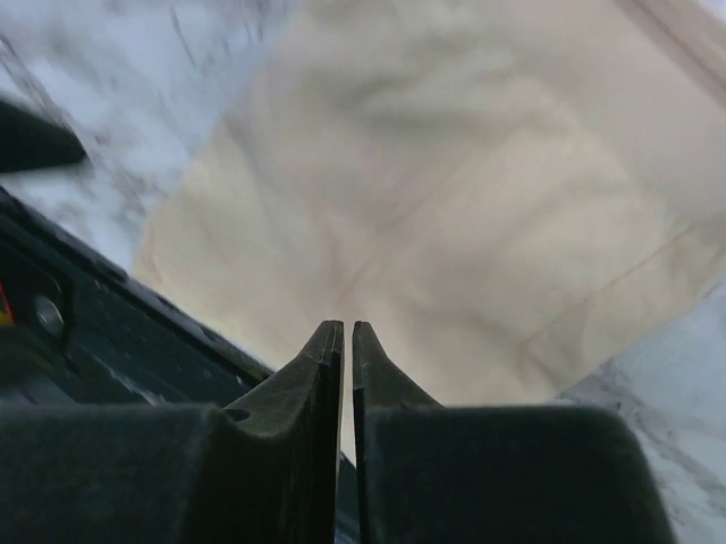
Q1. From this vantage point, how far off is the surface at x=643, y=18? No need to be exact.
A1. ~13 cm

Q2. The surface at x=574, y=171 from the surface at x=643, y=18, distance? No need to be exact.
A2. ~5 cm

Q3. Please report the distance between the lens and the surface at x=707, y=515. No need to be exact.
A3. ~17 cm

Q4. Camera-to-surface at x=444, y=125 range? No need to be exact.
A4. ~17 cm

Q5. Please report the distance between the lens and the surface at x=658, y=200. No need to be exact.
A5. ~14 cm

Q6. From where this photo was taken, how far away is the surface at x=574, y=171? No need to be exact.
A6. ~15 cm

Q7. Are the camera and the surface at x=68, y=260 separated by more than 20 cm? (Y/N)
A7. Y

